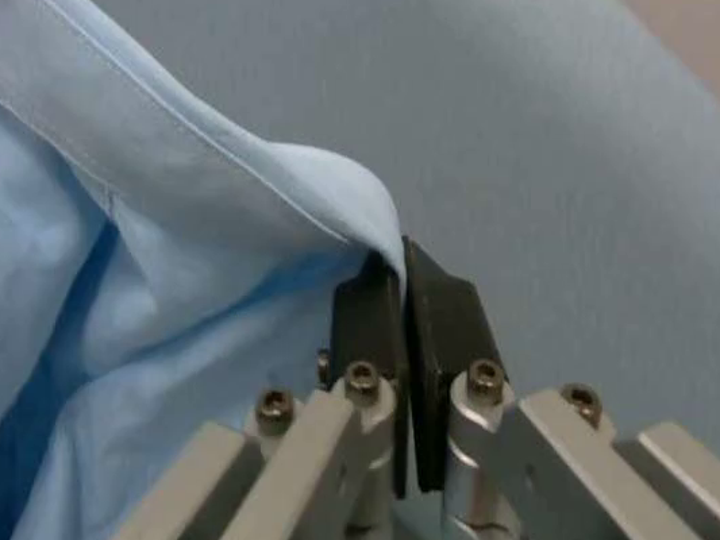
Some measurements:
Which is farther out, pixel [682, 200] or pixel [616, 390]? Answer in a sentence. That's pixel [616, 390].
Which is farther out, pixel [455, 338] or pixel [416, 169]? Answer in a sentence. That's pixel [416, 169].
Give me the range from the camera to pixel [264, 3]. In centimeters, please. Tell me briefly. Maybe 25.6 centimeters.
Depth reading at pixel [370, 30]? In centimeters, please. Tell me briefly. About 24.8 centimeters from the camera.
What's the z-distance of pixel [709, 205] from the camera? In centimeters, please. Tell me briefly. 25.7 centimeters, roughly.
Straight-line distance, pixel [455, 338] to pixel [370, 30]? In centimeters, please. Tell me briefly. Straight line: 18.5 centimeters.
